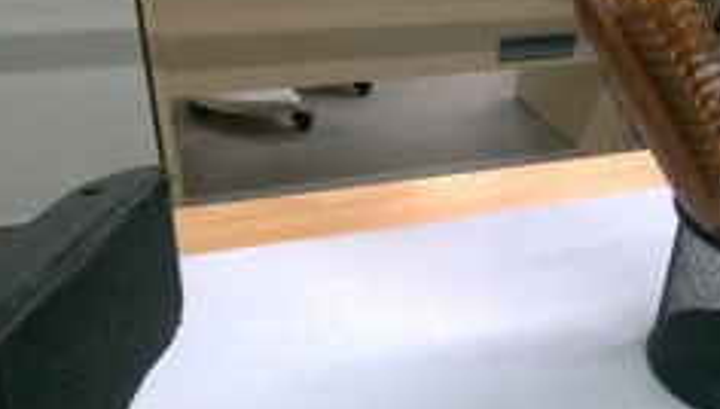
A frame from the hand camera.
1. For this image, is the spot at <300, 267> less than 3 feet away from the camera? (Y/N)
Y.
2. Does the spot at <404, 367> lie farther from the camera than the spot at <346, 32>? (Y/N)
N.
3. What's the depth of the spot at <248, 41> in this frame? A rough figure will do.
5 feet.
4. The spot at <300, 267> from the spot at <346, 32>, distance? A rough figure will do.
4 feet.
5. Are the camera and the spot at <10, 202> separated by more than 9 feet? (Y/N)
N.
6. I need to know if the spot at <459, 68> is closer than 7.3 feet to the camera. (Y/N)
Y.
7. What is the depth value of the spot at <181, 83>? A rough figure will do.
5 feet.
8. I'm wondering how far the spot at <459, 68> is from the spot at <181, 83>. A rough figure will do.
2 feet.
